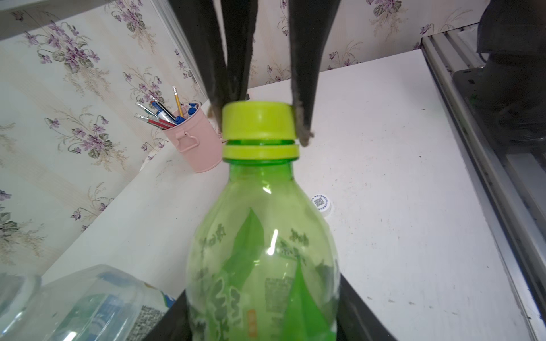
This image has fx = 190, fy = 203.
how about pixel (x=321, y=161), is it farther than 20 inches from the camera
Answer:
No
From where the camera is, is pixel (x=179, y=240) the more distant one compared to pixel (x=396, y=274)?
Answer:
Yes
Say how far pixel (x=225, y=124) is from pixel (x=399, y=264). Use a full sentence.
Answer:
The distance from pixel (x=225, y=124) to pixel (x=399, y=264) is 8.9 inches.
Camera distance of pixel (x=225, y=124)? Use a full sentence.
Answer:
Pixel (x=225, y=124) lies at roughly 2.8 inches from the camera.
